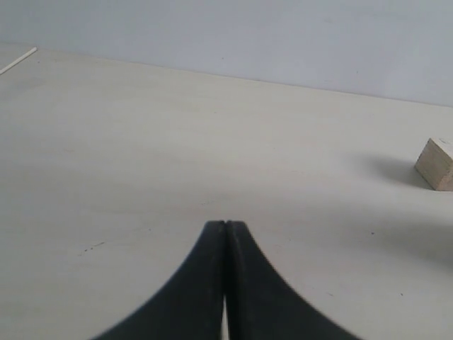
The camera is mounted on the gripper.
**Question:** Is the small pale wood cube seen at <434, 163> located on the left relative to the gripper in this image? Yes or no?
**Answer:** No

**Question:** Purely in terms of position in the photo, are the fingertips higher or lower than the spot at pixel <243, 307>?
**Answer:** Higher

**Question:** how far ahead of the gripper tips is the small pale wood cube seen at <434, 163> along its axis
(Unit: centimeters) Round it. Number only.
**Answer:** 32

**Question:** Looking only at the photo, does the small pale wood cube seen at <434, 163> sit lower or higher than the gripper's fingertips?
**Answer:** Higher

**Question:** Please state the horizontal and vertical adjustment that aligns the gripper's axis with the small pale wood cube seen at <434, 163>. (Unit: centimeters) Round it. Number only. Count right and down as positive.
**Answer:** [27, 10]

